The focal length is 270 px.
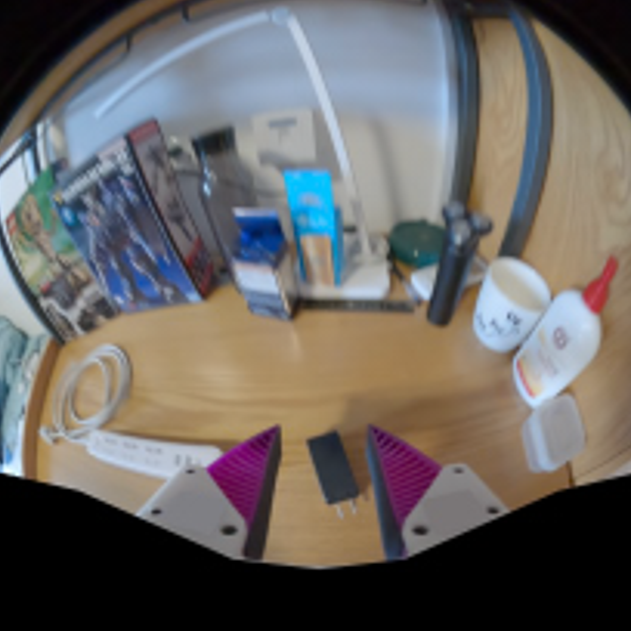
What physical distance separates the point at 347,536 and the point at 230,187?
40.4 centimetres

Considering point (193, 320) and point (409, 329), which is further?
point (193, 320)

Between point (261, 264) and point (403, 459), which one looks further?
point (261, 264)

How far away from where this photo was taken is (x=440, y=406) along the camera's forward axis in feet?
0.877

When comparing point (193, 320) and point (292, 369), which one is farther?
point (193, 320)

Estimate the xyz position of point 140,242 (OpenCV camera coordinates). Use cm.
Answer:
(-24.7, -10.5, 31.4)

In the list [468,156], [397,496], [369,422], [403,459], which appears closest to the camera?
[397,496]

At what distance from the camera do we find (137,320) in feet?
1.377

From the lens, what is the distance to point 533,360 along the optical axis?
22.8 cm

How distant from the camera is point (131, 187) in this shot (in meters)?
0.245

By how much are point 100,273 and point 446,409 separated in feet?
1.798

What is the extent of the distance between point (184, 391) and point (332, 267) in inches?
10.06

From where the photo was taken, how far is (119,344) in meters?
0.386

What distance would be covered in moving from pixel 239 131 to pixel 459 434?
53.1 centimetres

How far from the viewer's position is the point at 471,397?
0.267 m

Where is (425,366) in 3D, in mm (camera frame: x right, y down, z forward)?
(132, 61, 304)

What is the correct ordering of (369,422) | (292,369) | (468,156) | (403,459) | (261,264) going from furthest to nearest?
(468,156), (292,369), (261,264), (369,422), (403,459)

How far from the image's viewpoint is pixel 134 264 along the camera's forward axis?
0.342 metres

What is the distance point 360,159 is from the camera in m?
0.409

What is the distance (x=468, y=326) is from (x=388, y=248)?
0.548 feet

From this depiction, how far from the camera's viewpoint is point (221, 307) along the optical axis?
41.0 cm

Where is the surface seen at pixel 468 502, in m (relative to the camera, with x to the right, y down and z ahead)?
(0.055, 0.067, 0.067)

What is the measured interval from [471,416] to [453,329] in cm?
12.5
